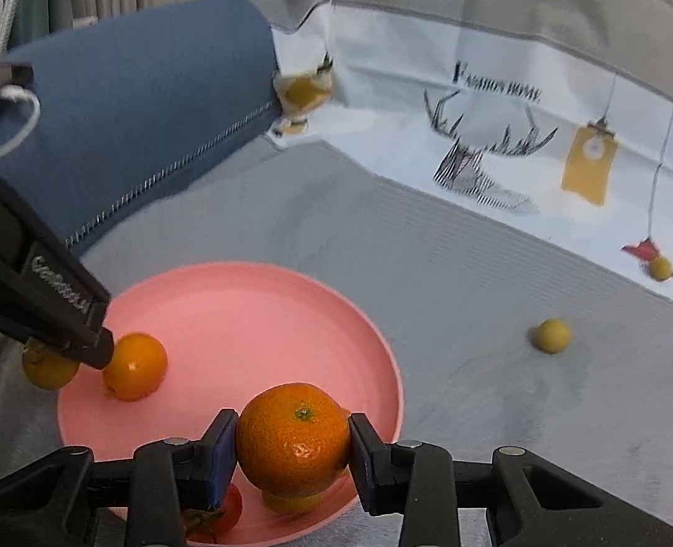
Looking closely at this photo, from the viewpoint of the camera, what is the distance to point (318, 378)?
0.281m

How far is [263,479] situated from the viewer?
4.57 inches

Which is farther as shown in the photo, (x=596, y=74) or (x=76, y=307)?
(x=596, y=74)

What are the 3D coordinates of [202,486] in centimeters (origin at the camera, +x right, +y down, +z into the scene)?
(-2.7, 4.4, 8.7)

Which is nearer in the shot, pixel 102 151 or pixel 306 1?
pixel 102 151

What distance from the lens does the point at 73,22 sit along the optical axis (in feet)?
2.130

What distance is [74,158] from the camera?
0.294 meters

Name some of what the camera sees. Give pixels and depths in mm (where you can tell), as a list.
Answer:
- yellowish fruit (286, 501)
- mandarin (293, 435): 119 mm
- red tomato (224, 513)

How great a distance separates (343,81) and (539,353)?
1.462ft

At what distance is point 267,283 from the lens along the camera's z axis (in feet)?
1.065

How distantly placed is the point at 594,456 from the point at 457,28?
518 mm

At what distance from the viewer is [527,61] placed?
1.690 ft

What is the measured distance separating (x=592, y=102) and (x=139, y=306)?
22.23 inches

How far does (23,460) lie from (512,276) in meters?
0.404

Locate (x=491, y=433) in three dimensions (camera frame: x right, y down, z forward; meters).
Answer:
(0.101, 0.100, 0.274)

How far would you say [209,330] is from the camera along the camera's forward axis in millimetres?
298

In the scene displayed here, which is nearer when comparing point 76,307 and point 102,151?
point 76,307

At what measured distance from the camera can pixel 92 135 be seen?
0.307m
